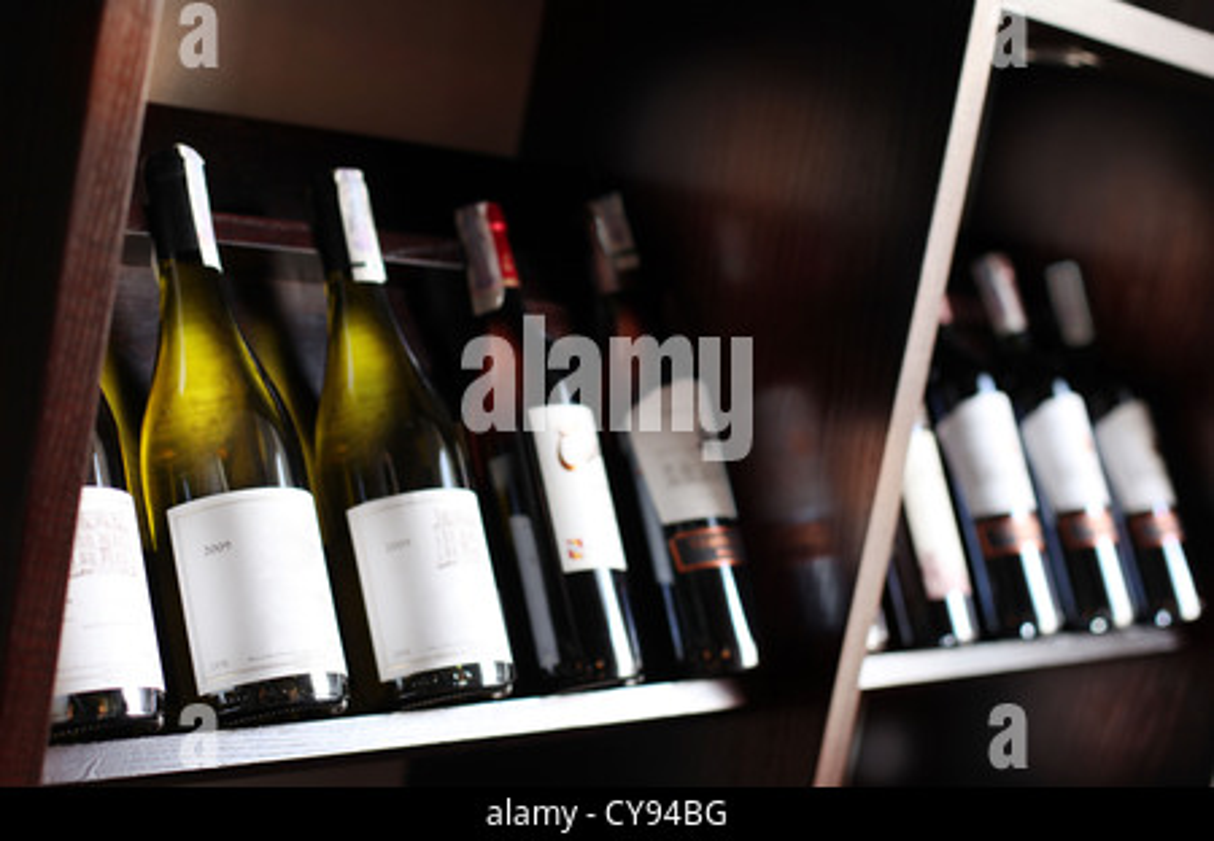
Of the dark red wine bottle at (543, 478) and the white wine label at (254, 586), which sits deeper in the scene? dark red wine bottle
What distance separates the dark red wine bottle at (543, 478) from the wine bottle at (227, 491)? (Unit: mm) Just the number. 183
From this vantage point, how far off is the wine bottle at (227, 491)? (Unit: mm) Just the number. 1073
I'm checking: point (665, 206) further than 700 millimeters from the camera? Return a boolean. True
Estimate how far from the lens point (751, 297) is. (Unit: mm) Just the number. 1276
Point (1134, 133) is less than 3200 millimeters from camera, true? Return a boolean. True
